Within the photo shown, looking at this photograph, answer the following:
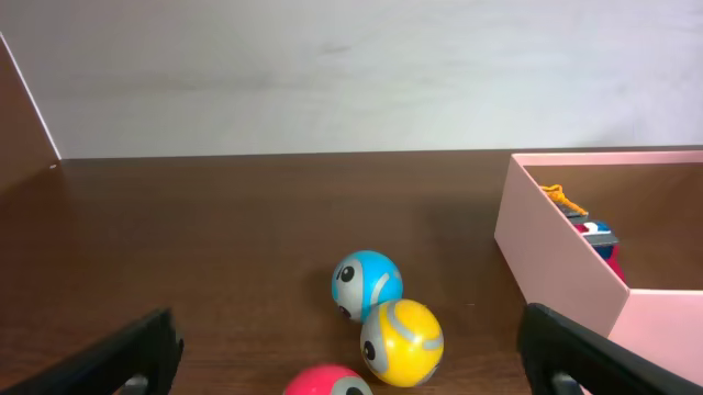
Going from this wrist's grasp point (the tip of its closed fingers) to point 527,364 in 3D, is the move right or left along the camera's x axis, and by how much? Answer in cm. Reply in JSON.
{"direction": "right", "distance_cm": 4.6}

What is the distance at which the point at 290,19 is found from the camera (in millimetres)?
529

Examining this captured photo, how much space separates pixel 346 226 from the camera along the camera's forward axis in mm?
431

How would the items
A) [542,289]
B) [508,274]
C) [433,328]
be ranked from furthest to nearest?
1. [508,274]
2. [542,289]
3. [433,328]

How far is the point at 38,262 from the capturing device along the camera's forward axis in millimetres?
390

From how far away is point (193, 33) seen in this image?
0.540 metres

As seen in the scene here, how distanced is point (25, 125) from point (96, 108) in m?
0.111

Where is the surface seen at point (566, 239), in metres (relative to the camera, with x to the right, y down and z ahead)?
(0.155, 0.030, 0.257)

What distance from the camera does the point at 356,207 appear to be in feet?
1.535

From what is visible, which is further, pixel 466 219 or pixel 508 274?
pixel 466 219

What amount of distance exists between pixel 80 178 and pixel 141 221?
0.216 m

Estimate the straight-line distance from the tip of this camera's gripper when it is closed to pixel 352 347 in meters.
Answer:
0.208

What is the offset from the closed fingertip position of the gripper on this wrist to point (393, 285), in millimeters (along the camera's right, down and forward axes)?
(33, 35, 187)

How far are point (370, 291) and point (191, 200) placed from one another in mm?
336

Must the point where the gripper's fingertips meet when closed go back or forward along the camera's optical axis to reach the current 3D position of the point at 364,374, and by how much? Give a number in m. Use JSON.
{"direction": "forward", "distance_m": 0.169}

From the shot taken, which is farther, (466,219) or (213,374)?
(466,219)

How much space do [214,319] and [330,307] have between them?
0.103 metres

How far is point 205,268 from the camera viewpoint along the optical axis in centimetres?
37.4

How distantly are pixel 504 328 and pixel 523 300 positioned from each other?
0.043 metres

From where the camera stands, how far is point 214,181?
21.53 inches

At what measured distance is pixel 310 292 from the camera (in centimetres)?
34.0

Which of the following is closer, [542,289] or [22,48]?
[542,289]

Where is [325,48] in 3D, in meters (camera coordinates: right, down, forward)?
(-0.042, -0.231, 0.548)

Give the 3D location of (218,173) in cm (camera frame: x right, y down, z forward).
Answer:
(-21.6, -3.9, 57.0)

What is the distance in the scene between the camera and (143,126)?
0.612m

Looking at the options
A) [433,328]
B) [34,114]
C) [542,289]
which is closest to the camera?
[433,328]

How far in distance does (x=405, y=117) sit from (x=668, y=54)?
0.411 metres
